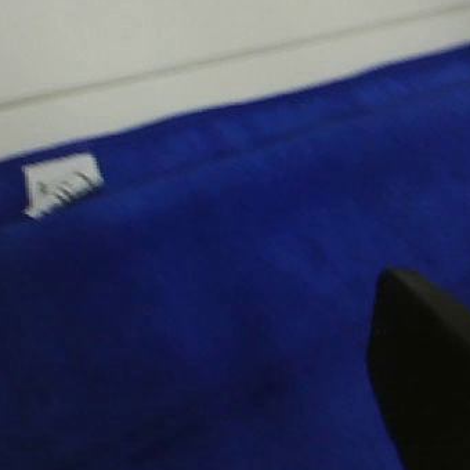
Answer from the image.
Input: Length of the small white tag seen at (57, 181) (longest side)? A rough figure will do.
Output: approximately 3cm
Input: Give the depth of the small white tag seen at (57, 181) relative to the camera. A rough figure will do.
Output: approximately 24cm
